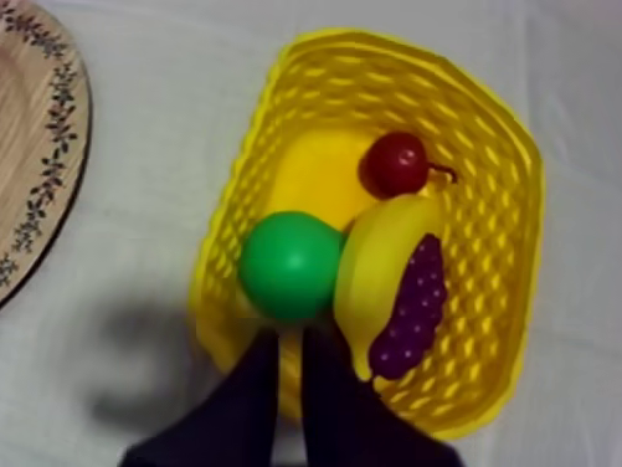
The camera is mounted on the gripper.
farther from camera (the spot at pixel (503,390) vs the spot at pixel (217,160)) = the spot at pixel (217,160)
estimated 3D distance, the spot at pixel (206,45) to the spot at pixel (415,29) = 18.6 centimetres
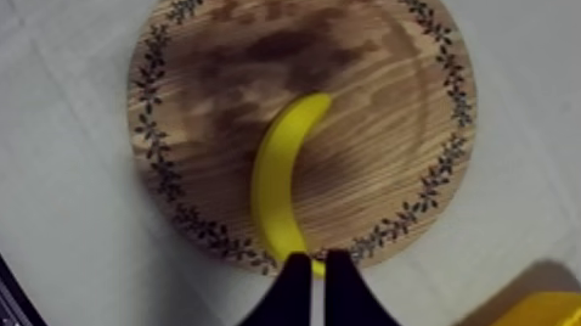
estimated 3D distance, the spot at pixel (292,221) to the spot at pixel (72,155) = 19.7 centimetres
